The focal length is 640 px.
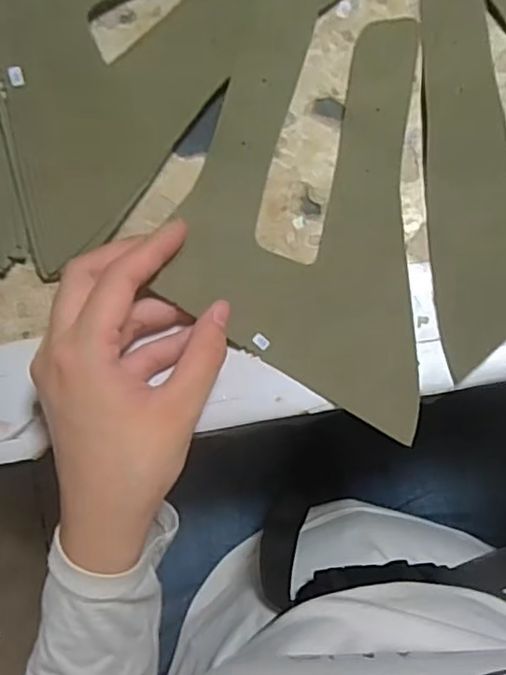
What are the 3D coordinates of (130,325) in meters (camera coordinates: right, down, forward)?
(-0.055, -0.003, 0.301)

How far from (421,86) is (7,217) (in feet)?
0.67

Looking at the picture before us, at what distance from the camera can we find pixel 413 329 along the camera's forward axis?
0.30m

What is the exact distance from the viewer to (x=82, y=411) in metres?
0.26

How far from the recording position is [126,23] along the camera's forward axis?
338mm

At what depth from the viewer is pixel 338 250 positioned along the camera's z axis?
31.3 cm

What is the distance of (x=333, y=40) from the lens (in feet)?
1.07

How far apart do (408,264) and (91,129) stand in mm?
161

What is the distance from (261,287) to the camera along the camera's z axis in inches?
12.32

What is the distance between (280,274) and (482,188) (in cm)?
10.1

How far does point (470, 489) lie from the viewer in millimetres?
463

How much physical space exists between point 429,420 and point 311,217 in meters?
0.23

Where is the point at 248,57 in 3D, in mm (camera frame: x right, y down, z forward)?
(-1, -123, 316)

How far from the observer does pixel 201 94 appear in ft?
1.05

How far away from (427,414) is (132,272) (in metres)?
0.28

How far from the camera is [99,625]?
0.883ft

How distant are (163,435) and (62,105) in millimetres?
166

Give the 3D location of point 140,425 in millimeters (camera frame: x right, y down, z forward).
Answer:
(-45, 38, 260)
